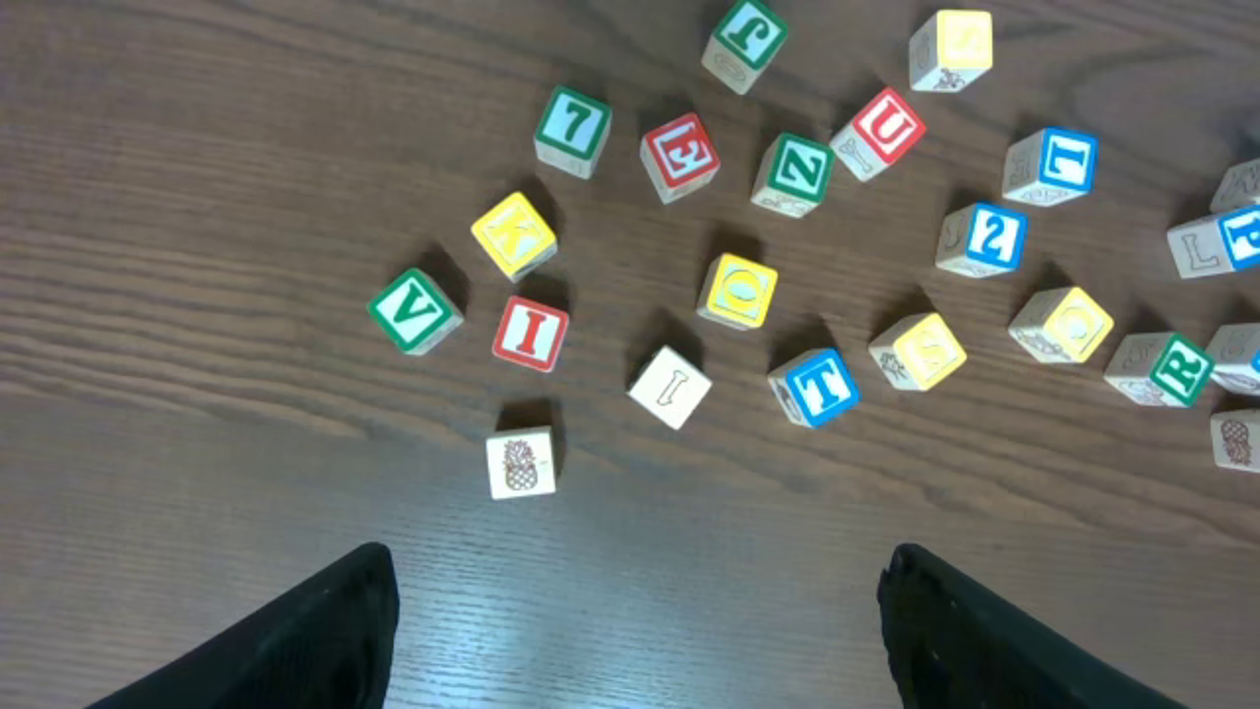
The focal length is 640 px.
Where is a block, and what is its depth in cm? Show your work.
Pixel: (916, 351)
Edges: (885, 375), (950, 331)
Span in pixels = √((950 − 885)² + (375 − 331)²) = 78 px
True span ≈ 3.9 cm
Distance from the camera = focal length × true span ÷ span in pixels = 640 × 3.9 ÷ 78 = 32.0 cm
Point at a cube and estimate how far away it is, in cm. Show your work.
Pixel: (1052, 158)
Edges: (1045, 204), (1055, 128)
Span in pixels = √((1055 − 1045)² + (204 − 128)²) = 77 px
True span ≈ 3.9 cm
Distance from the camera = focal length × true span ÷ span in pixels = 640 × 3.9 ÷ 77 = 32.4 cm
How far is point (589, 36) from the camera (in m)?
0.343
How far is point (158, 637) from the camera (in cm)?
31.7
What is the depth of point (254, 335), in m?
0.324
